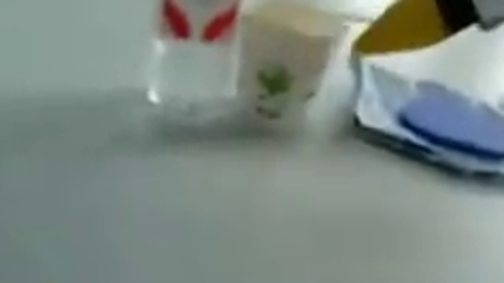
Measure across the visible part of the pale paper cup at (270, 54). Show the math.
Actual size ≈ 5.7 cm
Endpoints: (242, 42), (322, 77)
Apparent size = sqrt((322 - 242)^2 + (77 - 42)^2) = 87 px
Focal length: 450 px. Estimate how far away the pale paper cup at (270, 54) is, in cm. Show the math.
Distance = focal length * actual size / apparent size = 450 * 5.7 / 87 = 29.5 cm
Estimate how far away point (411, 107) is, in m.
0.385
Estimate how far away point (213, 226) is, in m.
0.231
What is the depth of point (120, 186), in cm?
23.6
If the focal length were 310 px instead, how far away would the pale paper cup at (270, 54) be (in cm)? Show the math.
Distance = focal length * actual size / apparent size = 310 * 5.7 / 87 = 20.3 cm
